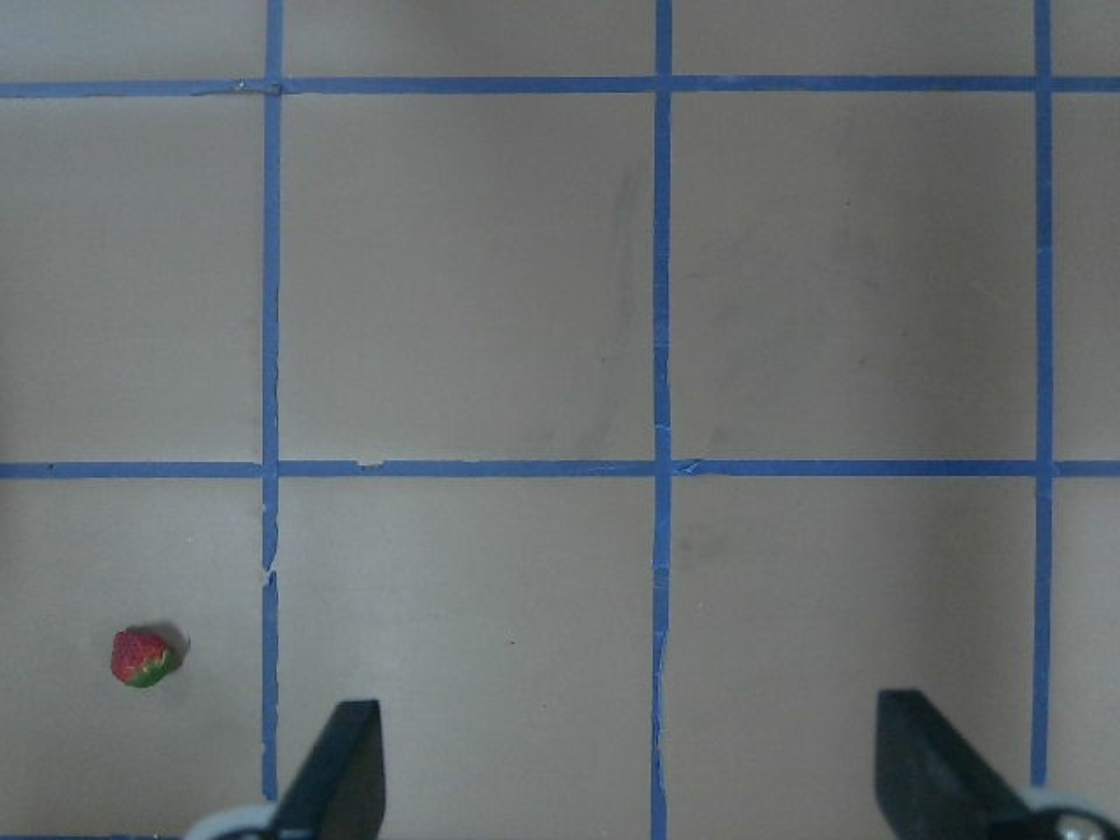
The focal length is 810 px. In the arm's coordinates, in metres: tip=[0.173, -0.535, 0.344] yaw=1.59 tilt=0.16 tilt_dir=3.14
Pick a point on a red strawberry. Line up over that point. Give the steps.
Red strawberry: at (146, 657)
Going straight down, the gripper lands at: (588, 545)
Offset right in the image ≈ -0.267 m
Offset up in the image ≈ -0.059 m
Image right, in the arm's axes = (cos(yaw), sin(yaw)) = (cos(1.59), sin(1.59)) = (-0.019, 1.000)
Image up, in the arm's axes = (-sin(yaw), cos(yaw)) = (-1.000, -0.019)
Move = offset right × image right + offset up × image up = -0.267 × (-0.019, 1.000) + (-0.059) × (-1.000, -0.019) = (0.064, -0.266) m
Goal = tip + move = (0.173, -0.535) + (0.064, -0.266) = (0.237, -0.801) m
Distance to move = √(0.064² + (-0.266)²) = 0.274 m
Lined up before moving (within 0.02 m)? 0.274 ≥ 0.02, so no
